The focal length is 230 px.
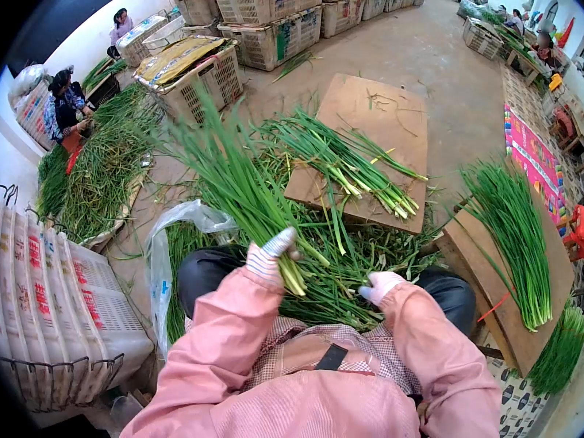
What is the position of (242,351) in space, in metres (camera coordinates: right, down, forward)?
(-0.078, 0.194, 0.285)

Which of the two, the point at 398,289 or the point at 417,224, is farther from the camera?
the point at 417,224

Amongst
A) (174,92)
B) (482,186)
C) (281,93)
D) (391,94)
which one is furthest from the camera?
(281,93)

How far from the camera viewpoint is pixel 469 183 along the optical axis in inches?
17.18

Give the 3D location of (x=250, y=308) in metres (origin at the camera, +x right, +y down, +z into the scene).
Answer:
(-0.061, 0.127, 0.299)

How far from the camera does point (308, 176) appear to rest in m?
0.54

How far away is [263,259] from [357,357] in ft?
0.77

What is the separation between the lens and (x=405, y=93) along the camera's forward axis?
25.38 inches

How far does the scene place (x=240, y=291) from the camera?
1.014 feet

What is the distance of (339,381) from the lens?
0.24 m

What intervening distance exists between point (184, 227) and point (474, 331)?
50.28 inches

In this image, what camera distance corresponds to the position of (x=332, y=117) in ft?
1.97

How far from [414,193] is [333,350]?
1.351 feet

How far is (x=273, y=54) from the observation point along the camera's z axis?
1098 mm

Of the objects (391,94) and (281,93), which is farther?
(281,93)

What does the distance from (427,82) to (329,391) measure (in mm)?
1692

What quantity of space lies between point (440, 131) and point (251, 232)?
120.9cm

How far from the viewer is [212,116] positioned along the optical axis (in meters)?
1.06

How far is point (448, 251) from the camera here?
0.47 m

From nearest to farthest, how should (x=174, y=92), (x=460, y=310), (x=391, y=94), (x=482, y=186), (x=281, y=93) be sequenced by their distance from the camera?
1. (x=460, y=310)
2. (x=482, y=186)
3. (x=391, y=94)
4. (x=174, y=92)
5. (x=281, y=93)

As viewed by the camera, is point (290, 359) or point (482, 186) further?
point (482, 186)

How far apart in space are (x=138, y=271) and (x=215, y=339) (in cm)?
88.7

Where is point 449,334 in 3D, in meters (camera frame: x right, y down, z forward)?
(0.242, 0.183, 0.253)
